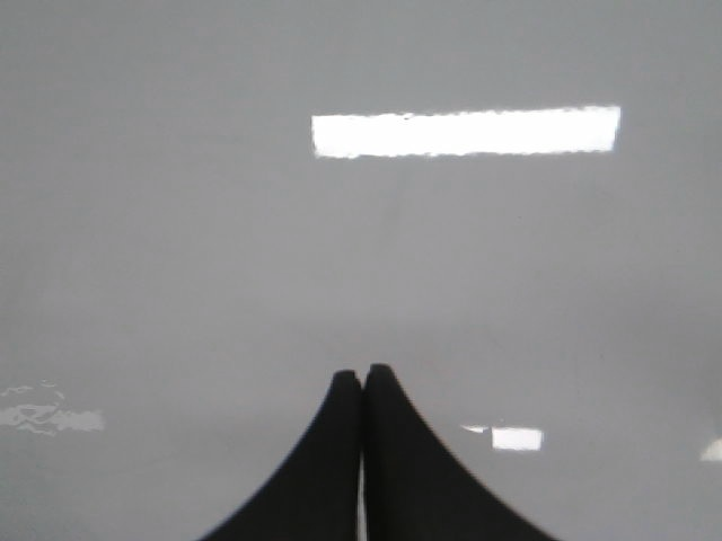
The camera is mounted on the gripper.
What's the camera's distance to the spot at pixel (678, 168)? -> approximately 34.1 cm
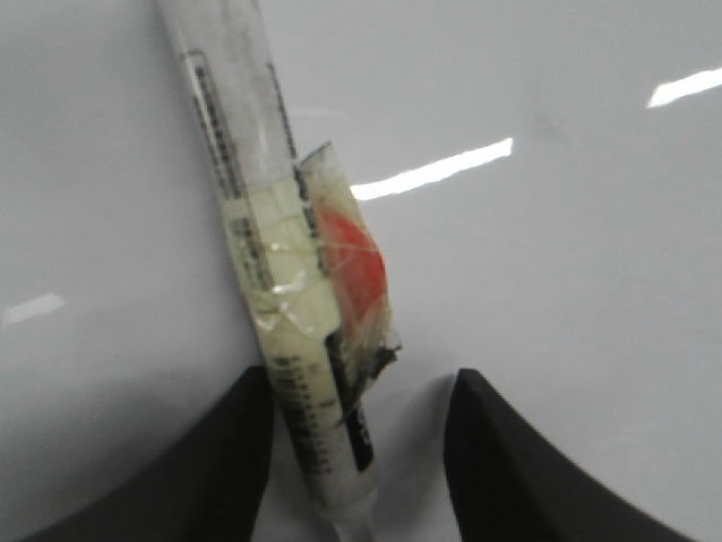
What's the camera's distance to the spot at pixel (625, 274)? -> approximately 12.5 cm
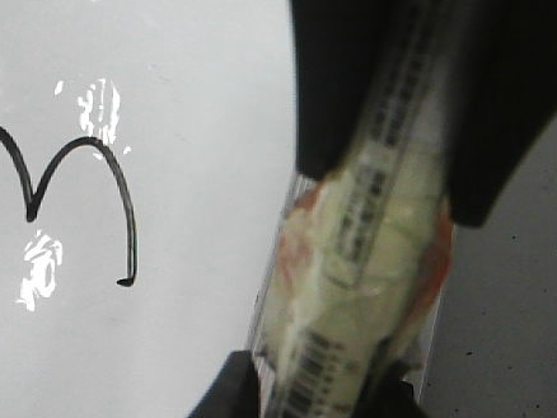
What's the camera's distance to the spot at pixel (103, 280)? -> approximately 24.8 cm
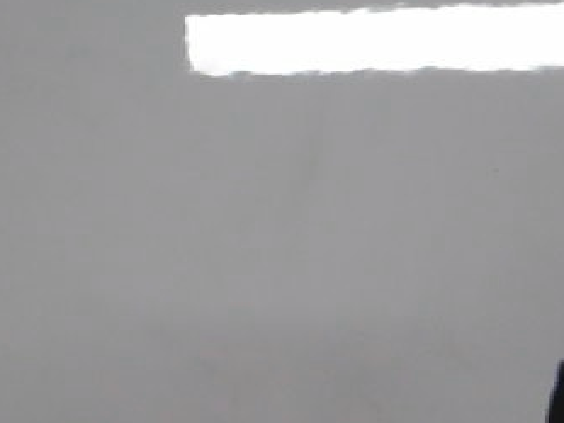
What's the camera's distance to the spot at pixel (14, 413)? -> approximately 34.1 cm
